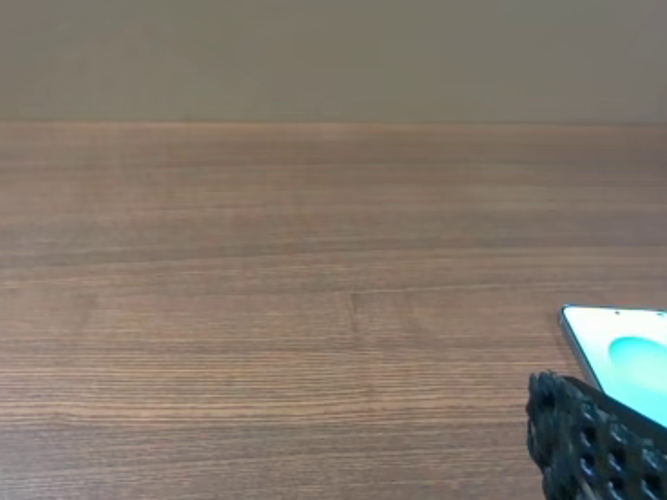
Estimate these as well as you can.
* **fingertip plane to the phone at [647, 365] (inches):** 7
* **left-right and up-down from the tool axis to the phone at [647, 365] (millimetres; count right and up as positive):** [213, -157]
